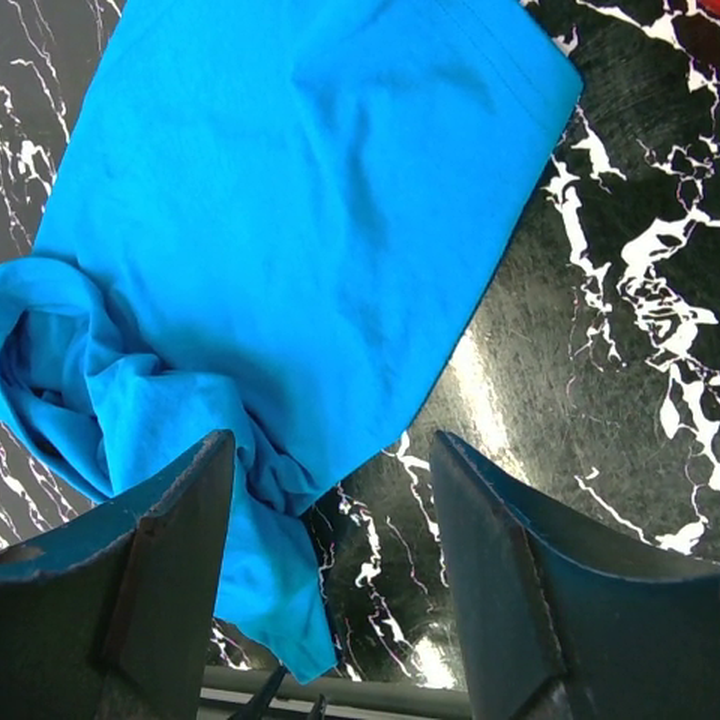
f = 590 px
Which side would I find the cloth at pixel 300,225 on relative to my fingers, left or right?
left
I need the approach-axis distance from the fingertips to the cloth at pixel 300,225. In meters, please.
0.151
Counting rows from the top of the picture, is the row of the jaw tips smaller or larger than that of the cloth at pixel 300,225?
larger
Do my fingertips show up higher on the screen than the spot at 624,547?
yes
